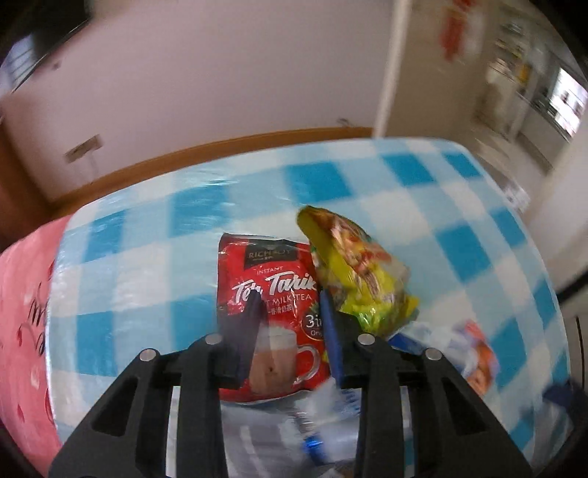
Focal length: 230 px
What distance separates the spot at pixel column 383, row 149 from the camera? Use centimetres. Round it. 25 centimetres
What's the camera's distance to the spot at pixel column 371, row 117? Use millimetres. 1205 millimetres
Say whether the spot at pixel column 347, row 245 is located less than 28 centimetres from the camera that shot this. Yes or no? yes
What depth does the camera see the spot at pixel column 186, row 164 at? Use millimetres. 1233 millimetres
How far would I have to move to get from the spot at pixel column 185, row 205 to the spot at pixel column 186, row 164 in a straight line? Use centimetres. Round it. 124 centimetres
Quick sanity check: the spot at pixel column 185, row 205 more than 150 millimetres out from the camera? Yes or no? yes
